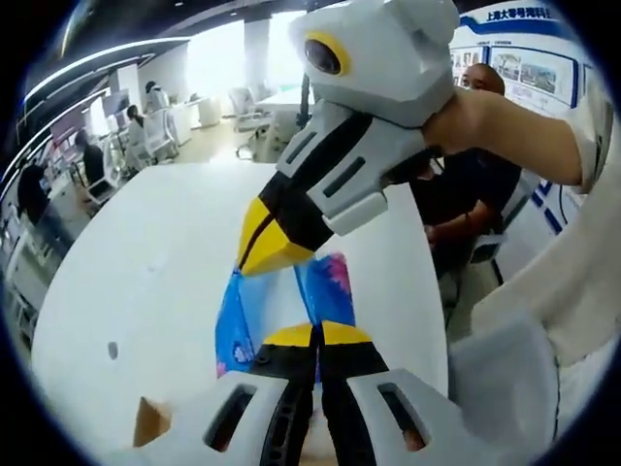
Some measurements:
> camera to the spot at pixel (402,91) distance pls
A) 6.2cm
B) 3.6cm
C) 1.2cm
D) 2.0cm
A
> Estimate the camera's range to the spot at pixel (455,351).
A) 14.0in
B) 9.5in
B
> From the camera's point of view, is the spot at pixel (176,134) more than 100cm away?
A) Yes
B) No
A
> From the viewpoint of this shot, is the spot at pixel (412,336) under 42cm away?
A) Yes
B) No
A
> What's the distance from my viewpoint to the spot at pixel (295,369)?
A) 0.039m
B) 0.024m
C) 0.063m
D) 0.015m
C
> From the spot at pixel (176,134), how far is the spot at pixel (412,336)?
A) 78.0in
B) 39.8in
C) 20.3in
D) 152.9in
D
